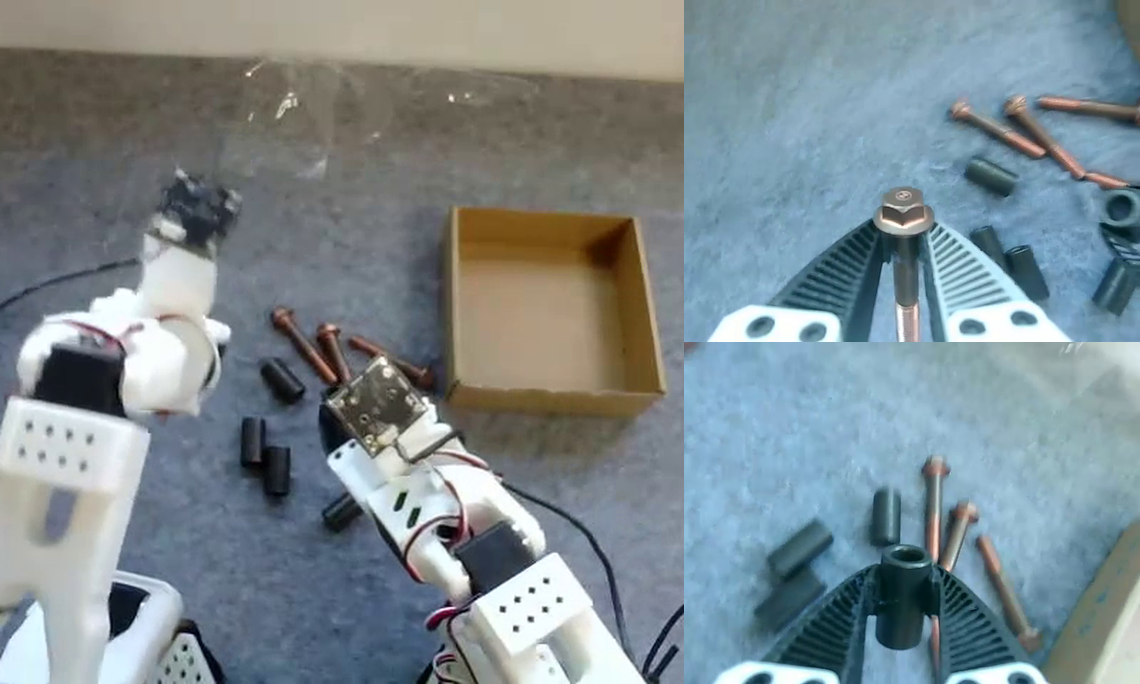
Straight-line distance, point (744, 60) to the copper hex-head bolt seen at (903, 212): 24.9 cm.
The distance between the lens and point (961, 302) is 8.5 cm.
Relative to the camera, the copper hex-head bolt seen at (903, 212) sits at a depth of 10.8 cm.
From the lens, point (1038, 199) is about 23.0 cm away.
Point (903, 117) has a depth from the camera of 25.1 cm.
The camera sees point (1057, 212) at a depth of 22.7 cm.
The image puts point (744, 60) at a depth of 28.0 cm.
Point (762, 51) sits 27.8 cm from the camera.
